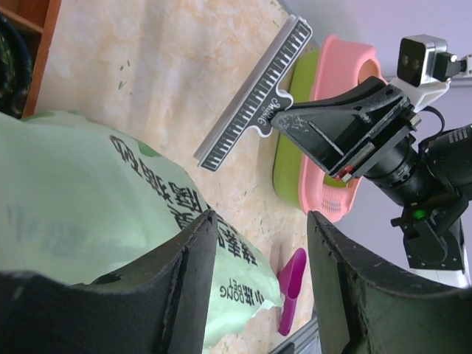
<question>How far must you still advance to be level with the wooden tray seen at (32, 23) in m?</question>
<answer>Approximately 0.138m</answer>
<question>Should the end effector go left or right so it's aligned with the wooden tray?</question>
<answer>Left</answer>
